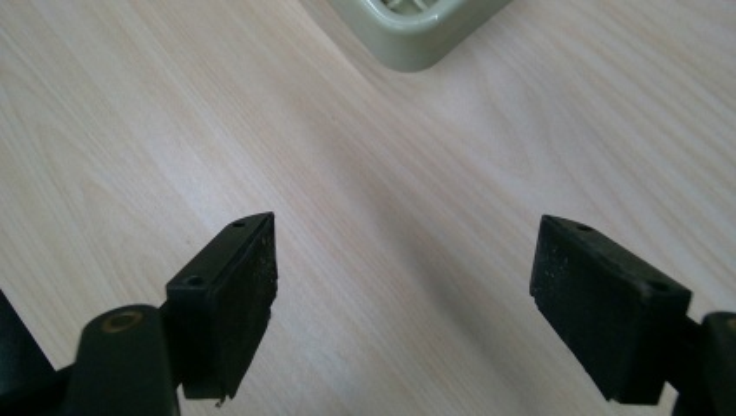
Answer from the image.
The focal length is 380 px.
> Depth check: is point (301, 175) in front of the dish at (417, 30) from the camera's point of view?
No.
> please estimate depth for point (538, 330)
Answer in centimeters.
About 16.4 cm.
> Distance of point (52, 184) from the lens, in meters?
About 0.196 m.
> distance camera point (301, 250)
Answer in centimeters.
About 17.9 cm.
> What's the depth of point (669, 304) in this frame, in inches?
About 2.5 in.
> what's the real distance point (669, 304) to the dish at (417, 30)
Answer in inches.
About 4.9 in.
